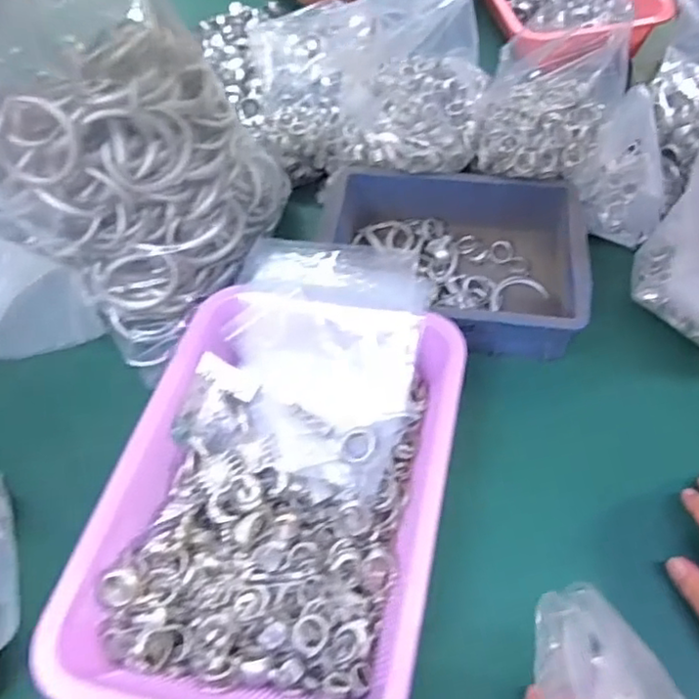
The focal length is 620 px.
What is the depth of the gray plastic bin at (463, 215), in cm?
61.9
